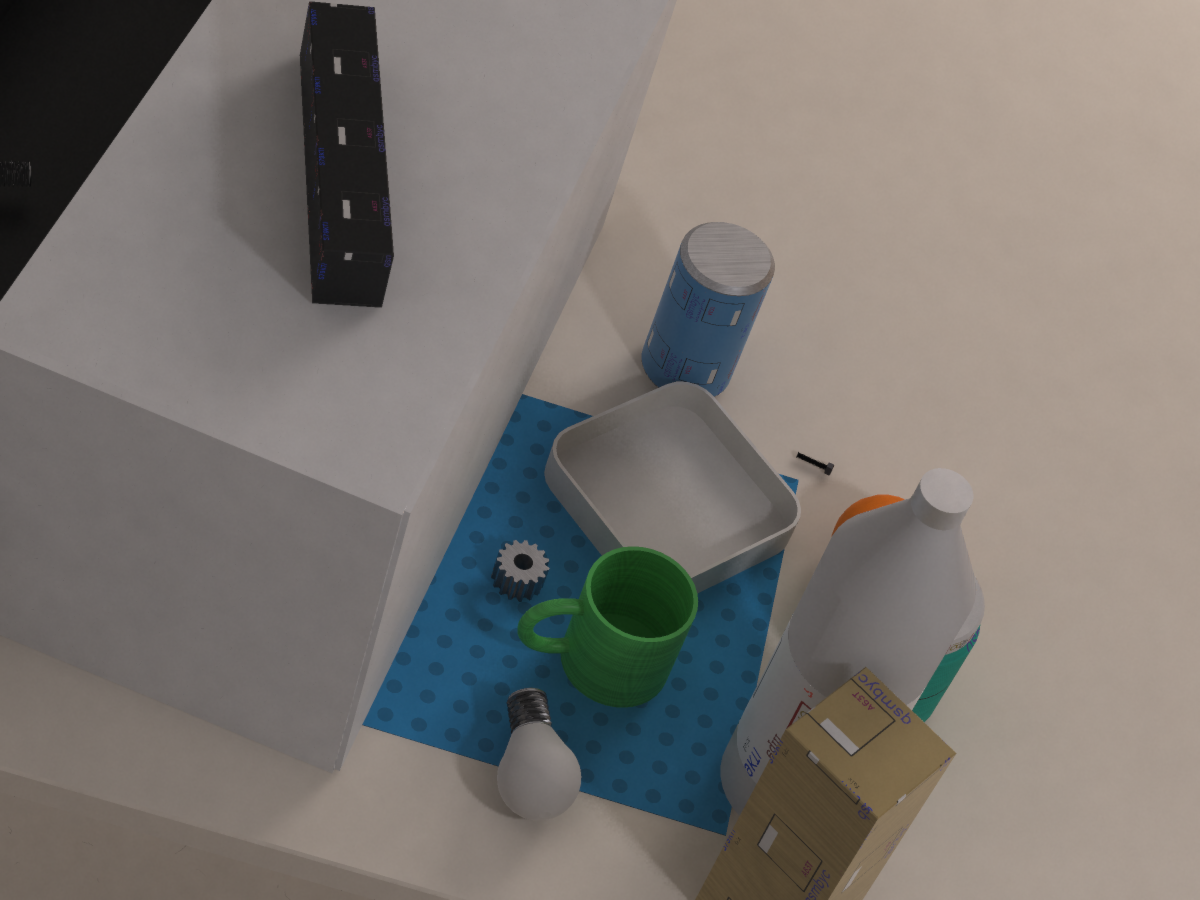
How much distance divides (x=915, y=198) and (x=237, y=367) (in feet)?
2.472

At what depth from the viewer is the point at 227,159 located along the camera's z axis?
4.717 feet

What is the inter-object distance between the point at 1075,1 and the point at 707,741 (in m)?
0.854

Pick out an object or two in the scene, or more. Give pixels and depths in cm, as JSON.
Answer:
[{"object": "gear", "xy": [520, 570], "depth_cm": 161.4}, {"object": "mug", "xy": [633, 607], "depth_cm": 162.1}]

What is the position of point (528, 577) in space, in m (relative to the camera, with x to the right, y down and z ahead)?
(-0.046, 0.082, 1.612)

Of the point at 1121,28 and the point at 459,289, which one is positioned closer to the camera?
the point at 459,289

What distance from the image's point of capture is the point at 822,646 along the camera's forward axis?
4.650ft

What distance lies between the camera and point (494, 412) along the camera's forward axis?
5.154 feet

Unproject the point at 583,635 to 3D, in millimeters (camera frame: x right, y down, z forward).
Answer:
(-10, 116, 1559)

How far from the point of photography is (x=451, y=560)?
1632 mm

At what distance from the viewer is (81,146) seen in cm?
153.3

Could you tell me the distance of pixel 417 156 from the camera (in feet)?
4.832

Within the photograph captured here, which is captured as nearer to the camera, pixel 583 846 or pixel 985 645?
pixel 583 846

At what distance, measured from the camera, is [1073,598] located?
1729mm

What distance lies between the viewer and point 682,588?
5.174ft

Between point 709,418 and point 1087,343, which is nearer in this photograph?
point 709,418

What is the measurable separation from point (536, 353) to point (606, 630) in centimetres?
25.3

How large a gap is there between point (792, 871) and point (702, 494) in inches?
14.10
